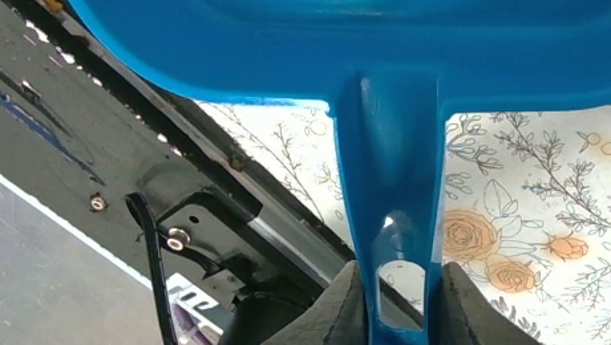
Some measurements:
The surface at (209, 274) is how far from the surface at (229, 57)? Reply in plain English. The estimated distance from the surface at (209, 274) to the surface at (229, 57) is 10.7 in.
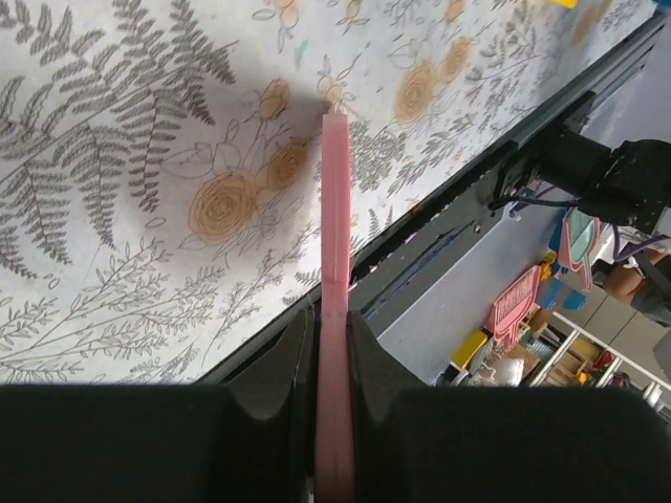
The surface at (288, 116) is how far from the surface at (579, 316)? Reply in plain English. The estimated distance from the surface at (288, 116) to the surface at (579, 316) is 181.5 in.
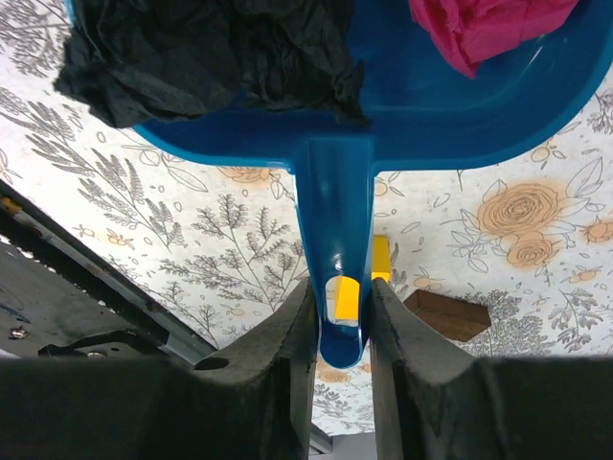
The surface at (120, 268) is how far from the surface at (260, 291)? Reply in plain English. The estimated distance from the surface at (120, 268) to the surface at (260, 291) is 3.4 in.
